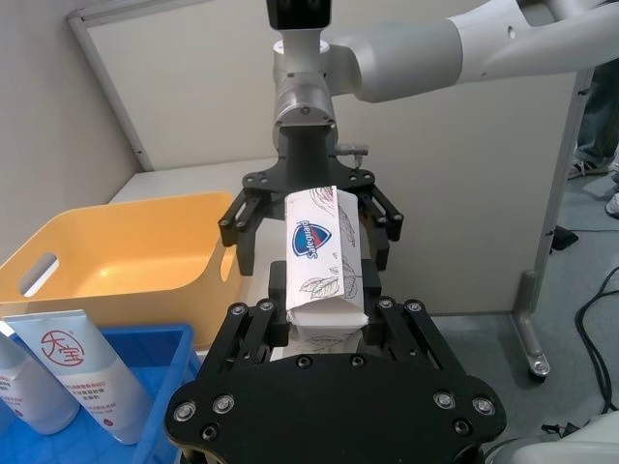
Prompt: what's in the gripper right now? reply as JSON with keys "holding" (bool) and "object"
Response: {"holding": true, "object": "white box with leaf drawings and a shield logo"}

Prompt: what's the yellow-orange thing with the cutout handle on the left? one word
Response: Bin

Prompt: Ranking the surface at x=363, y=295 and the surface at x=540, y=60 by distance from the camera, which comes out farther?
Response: surface at x=540, y=60

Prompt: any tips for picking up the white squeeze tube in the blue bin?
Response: Grip gently, don't squeeze it

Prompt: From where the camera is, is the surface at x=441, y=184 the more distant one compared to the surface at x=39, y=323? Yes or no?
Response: Yes

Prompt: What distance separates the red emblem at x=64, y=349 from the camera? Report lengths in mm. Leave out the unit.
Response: 322

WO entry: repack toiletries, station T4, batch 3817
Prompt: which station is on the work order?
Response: Station T4

